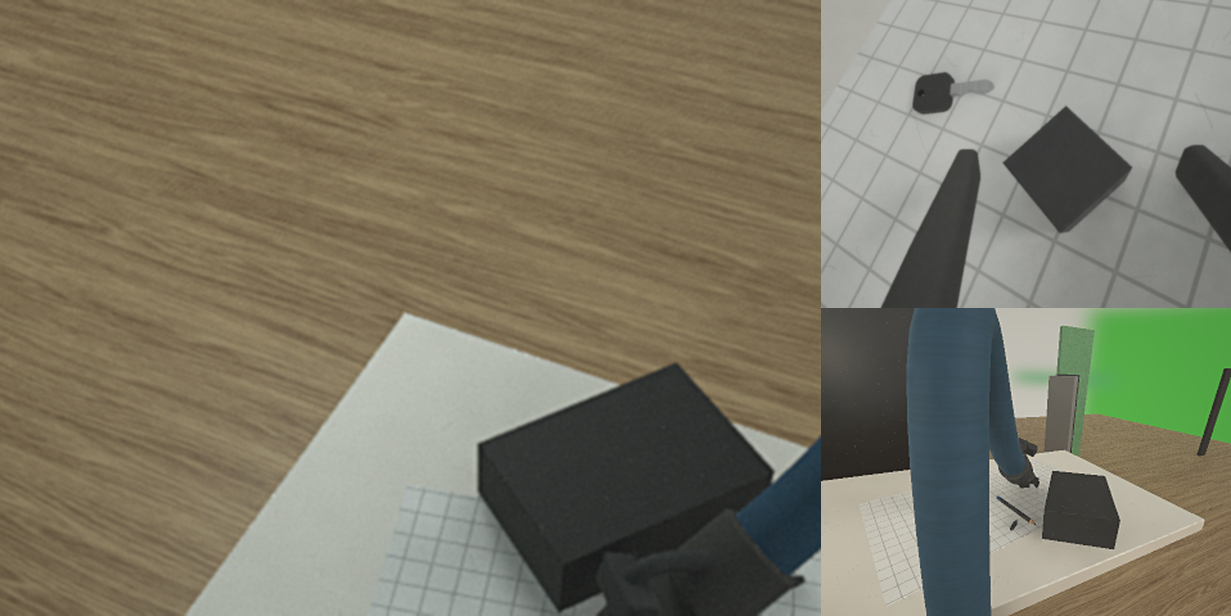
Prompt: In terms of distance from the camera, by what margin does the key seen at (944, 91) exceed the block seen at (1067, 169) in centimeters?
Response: 4.9 centimeters

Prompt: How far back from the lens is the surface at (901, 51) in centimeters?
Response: 14.8 centimeters

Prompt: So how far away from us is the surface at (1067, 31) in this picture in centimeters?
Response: 12.3 centimeters

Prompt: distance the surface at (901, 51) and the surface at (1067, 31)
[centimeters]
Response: 9.4 centimeters

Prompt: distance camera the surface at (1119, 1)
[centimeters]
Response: 12.0 centimeters

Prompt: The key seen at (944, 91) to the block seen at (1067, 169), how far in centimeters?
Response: 7.9 centimeters

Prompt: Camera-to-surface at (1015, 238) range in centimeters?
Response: 10.5 centimeters

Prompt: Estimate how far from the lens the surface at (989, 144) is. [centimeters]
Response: 11.9 centimeters

